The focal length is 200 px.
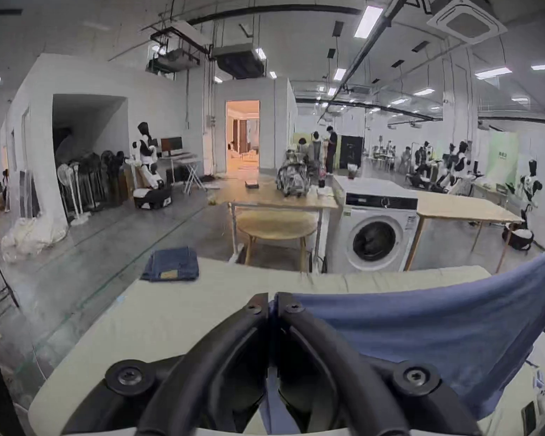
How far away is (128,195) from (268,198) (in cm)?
396.6

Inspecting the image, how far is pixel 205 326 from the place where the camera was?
613mm

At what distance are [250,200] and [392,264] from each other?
125.5 centimetres

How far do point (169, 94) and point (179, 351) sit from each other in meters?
6.182

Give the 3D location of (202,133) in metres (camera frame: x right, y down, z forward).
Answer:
(-2.047, -2.474, 5.302)

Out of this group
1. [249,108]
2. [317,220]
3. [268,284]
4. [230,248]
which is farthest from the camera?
[249,108]

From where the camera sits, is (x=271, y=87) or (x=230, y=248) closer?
(x=230, y=248)

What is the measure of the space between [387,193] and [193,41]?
4.975 m

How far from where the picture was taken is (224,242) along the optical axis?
7.585 feet

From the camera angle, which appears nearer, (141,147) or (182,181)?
(141,147)

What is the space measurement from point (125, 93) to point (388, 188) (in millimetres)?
5190

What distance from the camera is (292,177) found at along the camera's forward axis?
1.523 m

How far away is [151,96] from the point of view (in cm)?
390.1

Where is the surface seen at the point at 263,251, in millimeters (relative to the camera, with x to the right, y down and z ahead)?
(-96, 360, 2110)

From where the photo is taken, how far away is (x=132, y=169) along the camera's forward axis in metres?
3.844

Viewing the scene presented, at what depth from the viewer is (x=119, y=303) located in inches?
24.44

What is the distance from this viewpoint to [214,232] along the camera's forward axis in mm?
2564

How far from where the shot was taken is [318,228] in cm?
171.1

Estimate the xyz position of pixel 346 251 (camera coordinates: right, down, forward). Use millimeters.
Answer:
(560, 259, 1441)

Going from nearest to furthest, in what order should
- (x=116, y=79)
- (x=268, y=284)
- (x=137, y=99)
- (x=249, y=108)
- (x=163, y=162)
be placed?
1. (x=268, y=284)
2. (x=116, y=79)
3. (x=137, y=99)
4. (x=163, y=162)
5. (x=249, y=108)

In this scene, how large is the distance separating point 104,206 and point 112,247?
6.747ft

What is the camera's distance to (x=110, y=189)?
349.2cm
